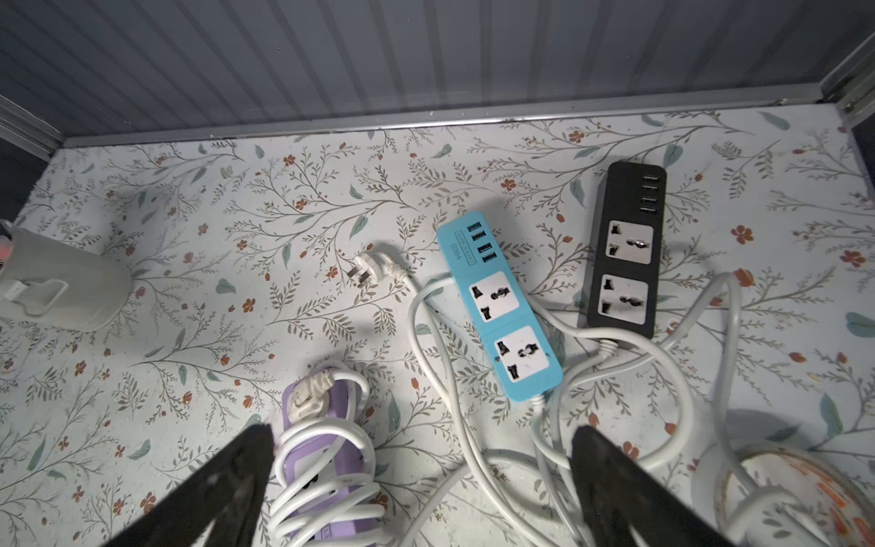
Q1. Could you work out how far sideways the hand needs to shift to line up with the black power strip located at 627,223 (inches)? Reply in plain English.
A1. 7.0 inches right, more or less.

Q2. you're the gripper. is the purple power strip located at 347,460 less than 5 inches from your fingertips? Yes or no?
A2. No

Q3. If you want to line up with the blue power strip located at 512,333, is it a left or a right move? Reply in plain English.
A3. Going by the photo, right.

Q4. How far away does the black power strip located at 627,223 sit from the point where this was shot (inches)? Reply in plain English.
A4. Close to 10.7 inches.

Q5. Along the approach axis only, how far from the fingertips to the blue power strip located at 512,333 (inches)? Reply in plain English.
A5. I'd say 5.8 inches.

